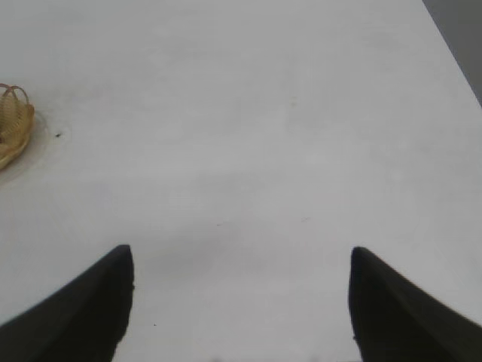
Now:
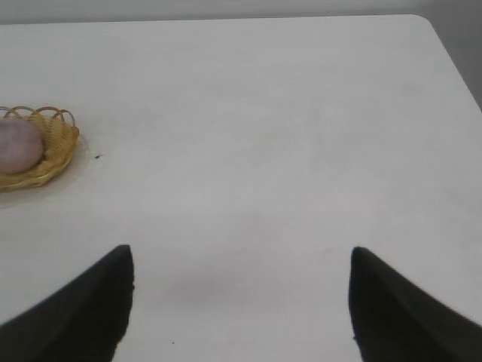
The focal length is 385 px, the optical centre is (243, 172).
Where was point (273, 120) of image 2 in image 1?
[241, 82]
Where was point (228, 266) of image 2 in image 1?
[206, 239]
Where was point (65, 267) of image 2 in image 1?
[35, 255]
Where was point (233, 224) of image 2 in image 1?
[208, 195]
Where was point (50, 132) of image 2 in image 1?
[2, 111]
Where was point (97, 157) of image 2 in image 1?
[58, 135]
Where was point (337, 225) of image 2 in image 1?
[314, 187]
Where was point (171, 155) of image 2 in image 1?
[137, 128]
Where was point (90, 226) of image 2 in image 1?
[58, 210]
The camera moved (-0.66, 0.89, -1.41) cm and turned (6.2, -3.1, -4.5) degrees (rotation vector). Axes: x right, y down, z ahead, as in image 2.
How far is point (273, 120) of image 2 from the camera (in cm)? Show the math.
Match in image 1: (241, 82)
Lens distortion: small
With the camera's turn undone = (241, 82) rotated by (-6.2, 3.1, 4.5) degrees = (267, 126)
Disparity in x = 267 − 273 = -6 px, too small to triangulate
Estimated depth ≈ 46.9 cm
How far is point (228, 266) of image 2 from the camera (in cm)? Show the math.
Match in image 1: (206, 239)
Lens distortion: small
With the camera's turn undone = (206, 239) rotated by (-6.2, 3.1, 4.5) degrees = (219, 280)
Disparity in y = 280 − 266 = 14 px
Pixels from centre = 280 − 172 = 108 px
Depth = (focal length × move down − pixels from centre × move ahead) / disparity = (385 × 0.89 − 108 × (-1.41)) / 14 = (342.65 − (-152.28)) / 14 = 494.93 / 14 = 35.4 cm
